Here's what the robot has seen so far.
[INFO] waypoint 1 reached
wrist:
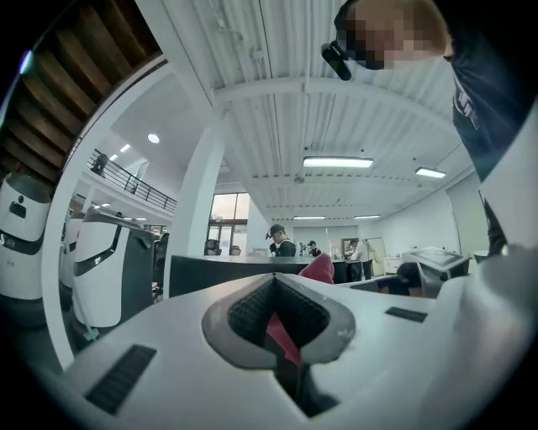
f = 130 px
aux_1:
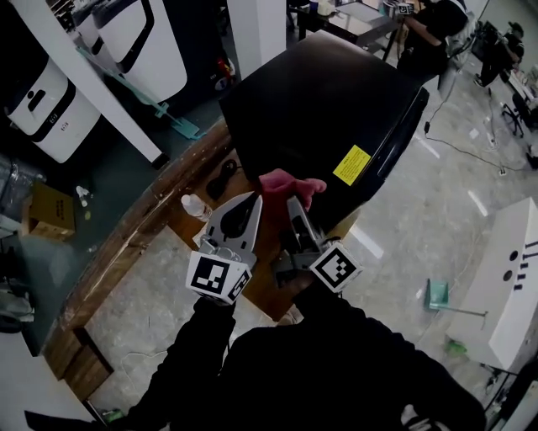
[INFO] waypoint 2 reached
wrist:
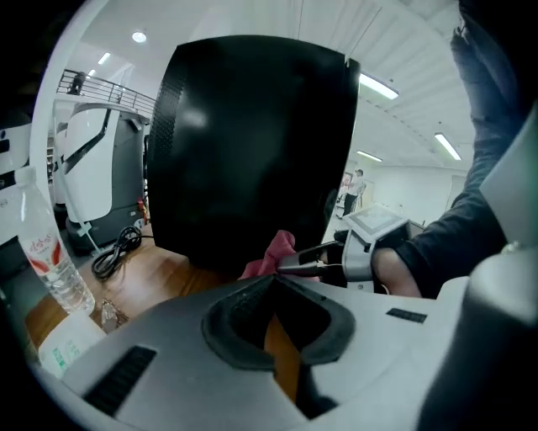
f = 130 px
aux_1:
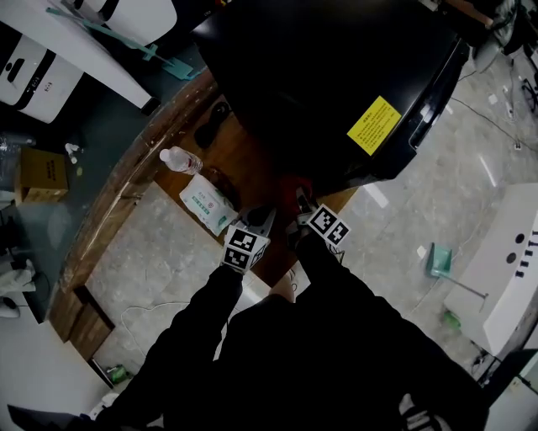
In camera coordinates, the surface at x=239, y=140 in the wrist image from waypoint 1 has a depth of 1.8 m.
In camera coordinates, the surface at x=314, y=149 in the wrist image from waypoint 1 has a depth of 2.0 m.
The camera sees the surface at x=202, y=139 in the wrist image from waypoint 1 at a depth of 1.3 m.
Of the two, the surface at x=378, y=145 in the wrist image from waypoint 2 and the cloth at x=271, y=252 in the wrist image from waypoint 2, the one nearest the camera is the cloth at x=271, y=252 in the wrist image from waypoint 2.
